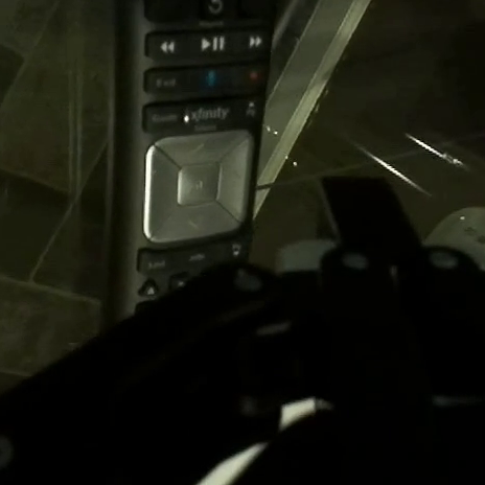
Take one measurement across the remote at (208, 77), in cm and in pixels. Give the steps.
Actual span ≈ 4.3 cm
Edge pixels: (113, 77), (267, 77)
Span in pixels = 267 − 113 = 154 px
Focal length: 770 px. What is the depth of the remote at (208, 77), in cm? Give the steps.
Distance = focal length × actual span / span in pixels = 770 × 4.3 / 154 = 21.5 cm
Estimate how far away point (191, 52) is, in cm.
20.6
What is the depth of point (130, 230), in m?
0.222
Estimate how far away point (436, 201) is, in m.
0.336
